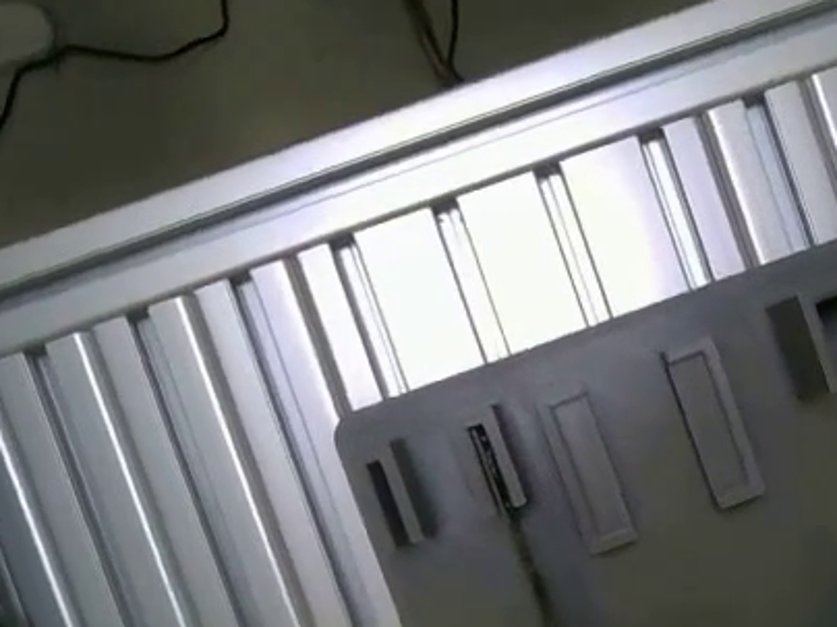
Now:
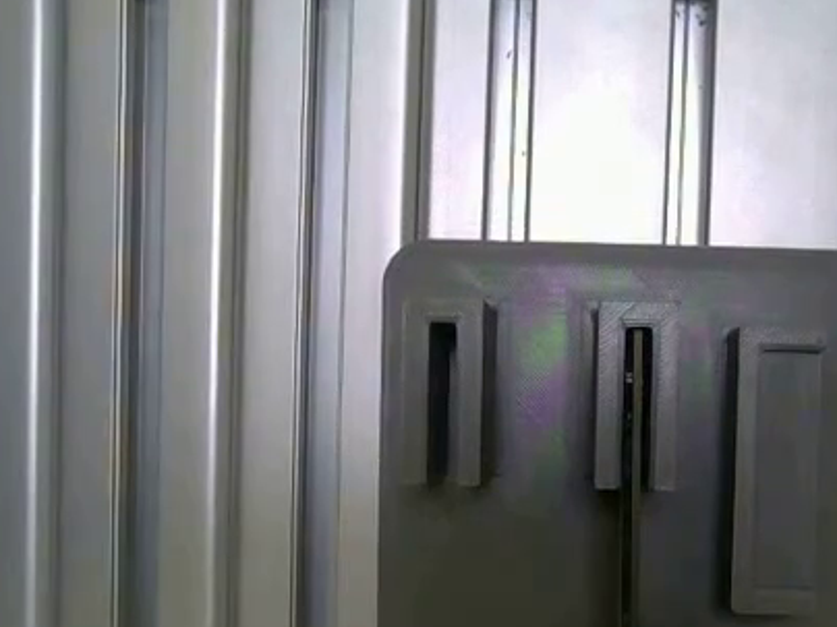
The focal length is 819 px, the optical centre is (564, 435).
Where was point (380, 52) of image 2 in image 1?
[285, 316]
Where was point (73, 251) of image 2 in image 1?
[157, 492]
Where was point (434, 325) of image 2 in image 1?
[368, 466]
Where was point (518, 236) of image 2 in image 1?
[403, 390]
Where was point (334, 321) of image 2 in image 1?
[317, 476]
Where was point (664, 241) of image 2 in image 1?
[483, 361]
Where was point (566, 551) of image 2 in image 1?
[492, 556]
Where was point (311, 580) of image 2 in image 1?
[359, 626]
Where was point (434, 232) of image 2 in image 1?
[354, 406]
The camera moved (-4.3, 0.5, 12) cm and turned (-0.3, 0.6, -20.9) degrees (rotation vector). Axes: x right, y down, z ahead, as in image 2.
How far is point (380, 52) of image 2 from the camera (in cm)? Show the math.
Same point in image 1: (285, 316)
Lens distortion: small
Without the rotation = (285, 316) rotated by (0.3, -0.6, 20.9) degrees = (337, 218)
Parallax in y = 218 - 52 = 166 px
Pixels from centre = 218 - 435 = -217 px
Depth = (focal length * move down - pixels from centre * move ahead) / parallax = (819 * 0.5 - (-217) * 12) / 166 = (409.5 - (-2604)) / 166 = 3013.5 / 166 = 18.2 cm
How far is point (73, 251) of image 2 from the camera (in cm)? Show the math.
Same point in image 1: (157, 492)
Lens distortion: small
Without the rotation = (157, 492) rotated by (0.3, -0.6, 20.9) degrees = (154, 337)
Parallax in y = 337 - 251 = 86 px
Pixels from centre = 337 - 435 = -98 px
Depth = (focal length * move down - pixels from centre * move ahead) / parallax = (819 * 0.5 - (-98) * 12) / 86 = (409.5 - (-1176)) / 86 = 1585.5 / 86 = 18.4 cm
